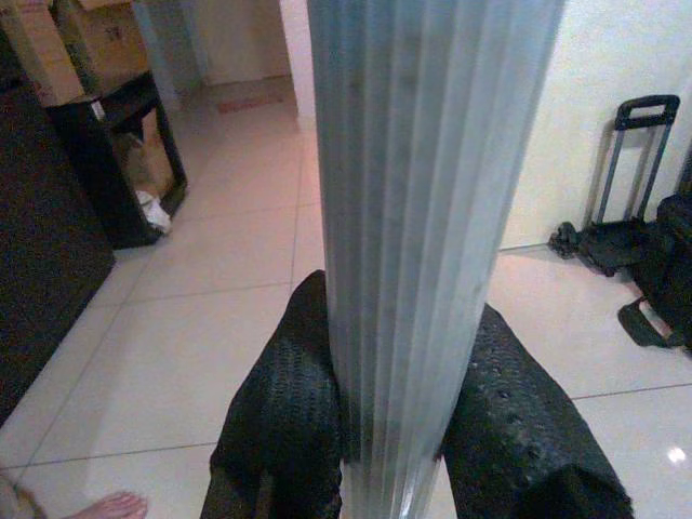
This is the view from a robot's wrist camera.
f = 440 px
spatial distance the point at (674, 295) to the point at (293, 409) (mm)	1164
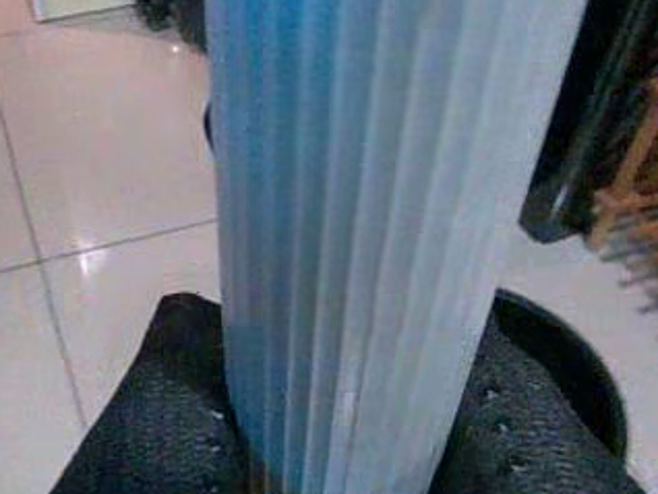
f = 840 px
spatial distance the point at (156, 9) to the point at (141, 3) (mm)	30
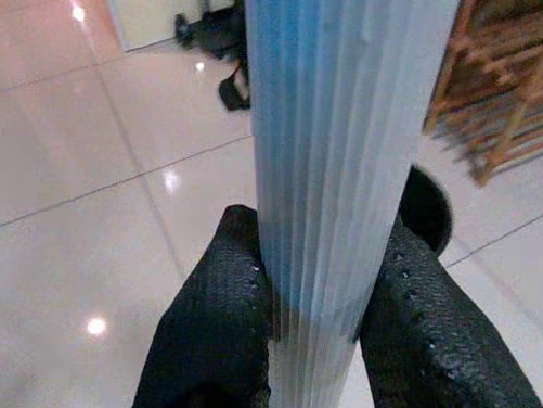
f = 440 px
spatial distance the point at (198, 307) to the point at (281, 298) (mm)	18
